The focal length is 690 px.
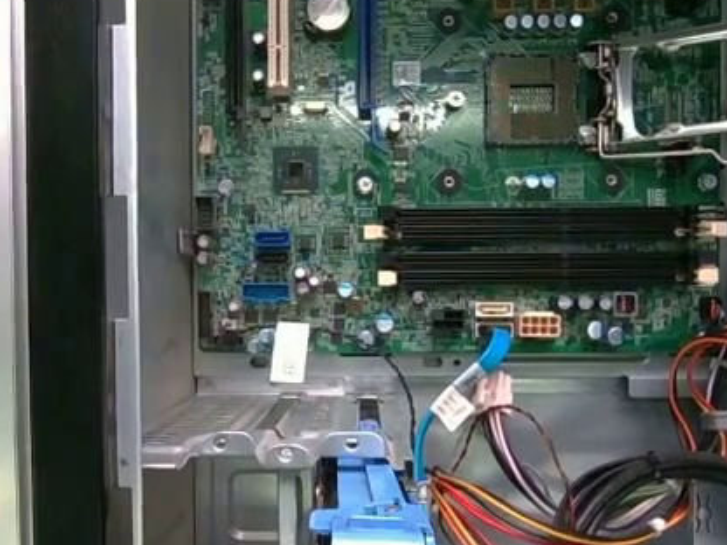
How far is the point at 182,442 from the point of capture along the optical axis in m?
0.200

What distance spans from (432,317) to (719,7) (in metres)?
0.192

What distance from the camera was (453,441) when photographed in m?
0.334

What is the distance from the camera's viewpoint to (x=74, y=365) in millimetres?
171

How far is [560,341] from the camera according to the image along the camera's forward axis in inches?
12.80

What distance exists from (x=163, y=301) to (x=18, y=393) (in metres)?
0.125

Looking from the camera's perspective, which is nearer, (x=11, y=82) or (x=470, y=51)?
(x=470, y=51)

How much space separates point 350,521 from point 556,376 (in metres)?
0.225

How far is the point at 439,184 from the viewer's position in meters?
0.328

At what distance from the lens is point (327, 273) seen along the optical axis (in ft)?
1.071

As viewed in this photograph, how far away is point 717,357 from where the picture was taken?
1.049 feet

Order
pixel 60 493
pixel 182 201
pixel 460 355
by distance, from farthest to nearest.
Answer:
1. pixel 460 355
2. pixel 182 201
3. pixel 60 493

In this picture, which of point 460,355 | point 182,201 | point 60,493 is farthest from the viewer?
point 460,355

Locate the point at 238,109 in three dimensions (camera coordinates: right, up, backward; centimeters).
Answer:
(-5.8, 7.6, -32.5)

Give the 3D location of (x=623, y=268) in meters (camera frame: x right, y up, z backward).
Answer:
(0.118, 0.002, -0.322)

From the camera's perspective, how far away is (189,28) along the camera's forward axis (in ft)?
1.066

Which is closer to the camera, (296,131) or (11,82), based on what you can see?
(296,131)

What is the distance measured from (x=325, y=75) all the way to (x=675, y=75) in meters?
0.161

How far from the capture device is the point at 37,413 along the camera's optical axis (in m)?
0.170

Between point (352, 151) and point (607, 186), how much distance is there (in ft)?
0.392

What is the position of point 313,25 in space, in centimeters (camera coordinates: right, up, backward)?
(-2.3, 11.3, -32.5)

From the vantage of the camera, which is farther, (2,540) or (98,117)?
(2,540)

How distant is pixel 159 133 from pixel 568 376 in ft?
0.714
